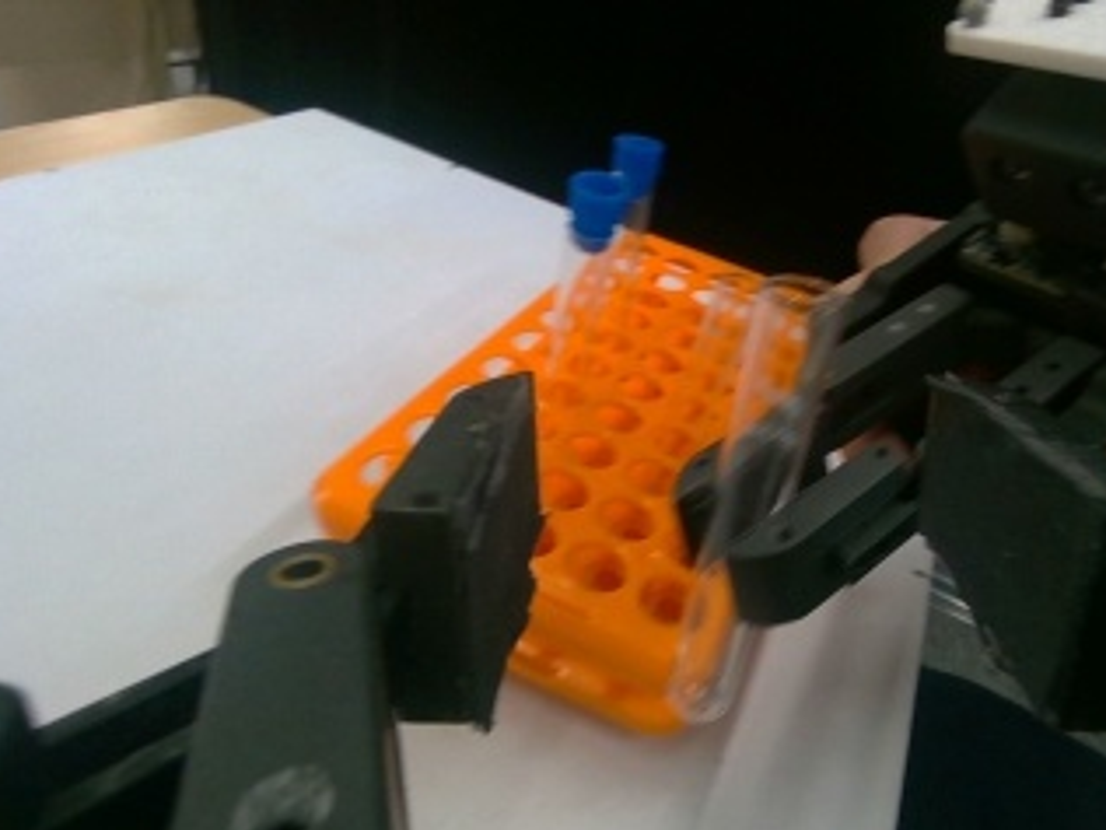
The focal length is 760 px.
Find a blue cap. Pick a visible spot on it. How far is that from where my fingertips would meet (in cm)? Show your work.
Where the fingertips would meet: pixel (721, 433), depth ≈ 11.2 cm
Blue cap: pixel (596, 187), depth ≈ 22.1 cm
Forward = object depth - fingertip depth = 22.1 - 11.2 = 10.9 cm
Right of the fingertips ≈ -2.6 cm
Down from the fingertips ≈ -7.0 cm
Straight-line distance = sqrt(forward^2 + right^2 + down^2) = sqrt(10.9^2 + (-2.6)^2 + (-7.0)^2) = 13.2 cm
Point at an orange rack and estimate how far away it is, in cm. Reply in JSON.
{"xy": [631, 411], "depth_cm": 27.6}
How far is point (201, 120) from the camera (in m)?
0.547
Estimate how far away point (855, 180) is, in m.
0.989
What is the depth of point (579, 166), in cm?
118.6
